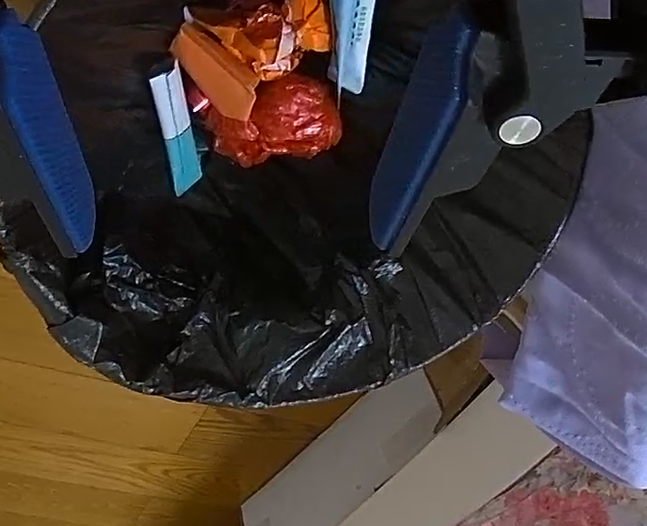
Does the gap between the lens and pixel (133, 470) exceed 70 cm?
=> yes
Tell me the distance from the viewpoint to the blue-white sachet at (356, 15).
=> The camera is 28.6 cm from the blue-white sachet at (356, 15).
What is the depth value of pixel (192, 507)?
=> 135.0 cm or so.
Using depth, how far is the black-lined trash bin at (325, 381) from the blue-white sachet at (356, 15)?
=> Approximately 20.2 cm.
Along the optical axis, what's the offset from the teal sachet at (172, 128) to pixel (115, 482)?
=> by 91.6 cm
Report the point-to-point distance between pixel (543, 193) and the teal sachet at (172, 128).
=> Somewhere around 19.8 cm.
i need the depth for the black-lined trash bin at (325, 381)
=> I'd estimate 32.4 cm.
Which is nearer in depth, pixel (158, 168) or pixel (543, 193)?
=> Pixel (543, 193), by the look of it.
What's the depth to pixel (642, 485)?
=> Approximately 36.4 cm.
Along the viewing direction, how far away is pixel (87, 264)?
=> About 26.6 cm from the camera.
